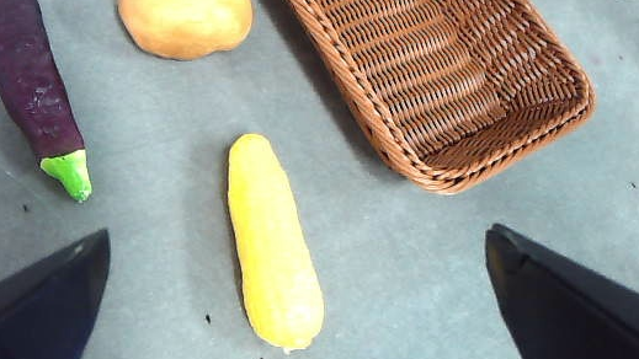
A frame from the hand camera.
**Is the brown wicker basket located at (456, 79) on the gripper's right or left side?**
Right

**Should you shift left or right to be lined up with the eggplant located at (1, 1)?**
Left

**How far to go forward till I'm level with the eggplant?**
About 9.4 in

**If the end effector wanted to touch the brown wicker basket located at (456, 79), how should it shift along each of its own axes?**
5.2 in to the right / 2.1 in down / 13.7 in forward

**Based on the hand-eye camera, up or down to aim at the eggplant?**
Up

